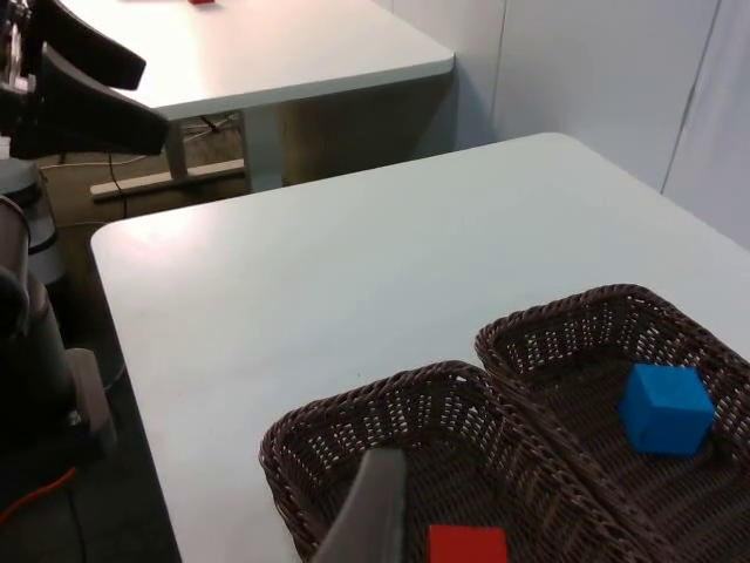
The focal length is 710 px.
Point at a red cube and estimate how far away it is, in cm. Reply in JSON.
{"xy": [468, 545], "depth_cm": 45.3}
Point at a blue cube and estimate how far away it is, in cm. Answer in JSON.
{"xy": [667, 408], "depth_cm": 54.1}
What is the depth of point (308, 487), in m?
0.533
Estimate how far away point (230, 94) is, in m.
1.141
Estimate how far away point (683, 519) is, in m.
0.526
